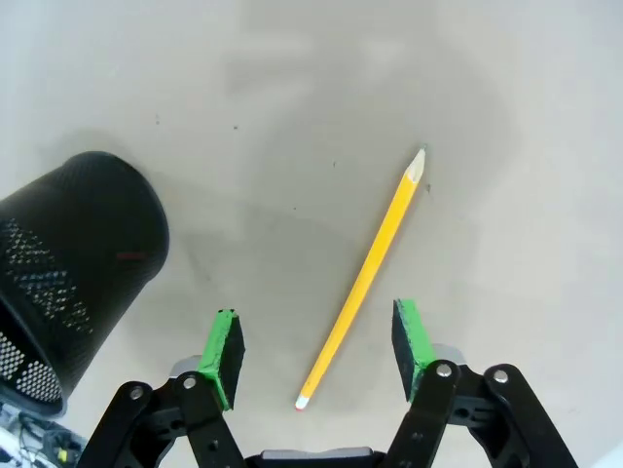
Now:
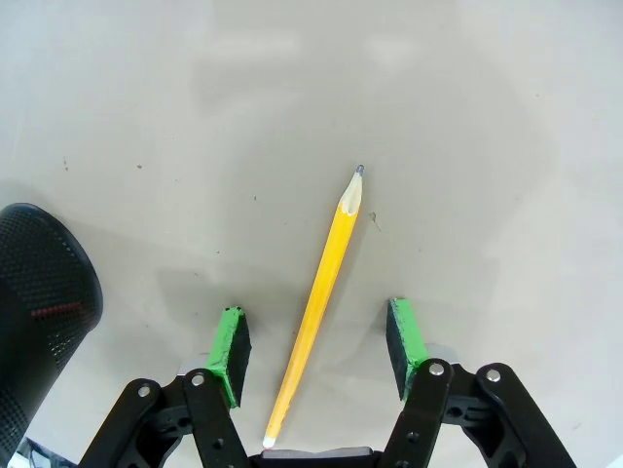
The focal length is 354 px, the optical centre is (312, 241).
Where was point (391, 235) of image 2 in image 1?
[441, 204]
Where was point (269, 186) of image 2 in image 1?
[349, 154]
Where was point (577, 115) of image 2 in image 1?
[586, 121]
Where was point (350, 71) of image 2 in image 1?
[424, 70]
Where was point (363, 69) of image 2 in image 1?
[433, 70]
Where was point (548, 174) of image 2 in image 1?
[562, 165]
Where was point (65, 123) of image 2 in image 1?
[165, 81]
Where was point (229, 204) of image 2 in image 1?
[313, 166]
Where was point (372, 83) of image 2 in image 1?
[439, 81]
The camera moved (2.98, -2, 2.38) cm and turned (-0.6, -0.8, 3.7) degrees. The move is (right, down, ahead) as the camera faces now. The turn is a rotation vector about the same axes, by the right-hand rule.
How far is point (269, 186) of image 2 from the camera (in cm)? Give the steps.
In image 1: (349, 154)
Lens distortion: small
Corrected for the turn = (349, 154) rotated by (0.6, 0.8, -3.7) degrees = (348, 148)
Shift in x = 348 − 269 = 79 px
Pixels from centre = 348 − 312 = 36 px
Depth = (focal length × move right − pixels from centre × move ahead) / shift = (354 × 2.98 − 36 × 2.38) / 79 = (1054.92 − 85.68) / 79 = 969.24 / 79 = 12.3 cm
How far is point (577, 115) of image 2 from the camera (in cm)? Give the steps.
In image 1: (586, 121)
Lens distortion: too large to triangulate
Depth ≈ 9.8 cm
